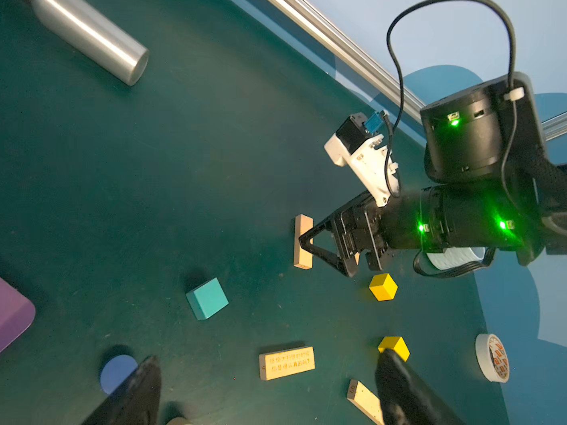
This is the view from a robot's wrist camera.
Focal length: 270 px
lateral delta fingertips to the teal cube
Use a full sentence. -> With respect to the gripper tips, the lateral displacement of the teal cube is 0.062 m to the left.
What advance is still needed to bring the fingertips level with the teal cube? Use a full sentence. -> Projected onto the approach axis, the distance from the fingertips to the teal cube comes to 0.151 m.
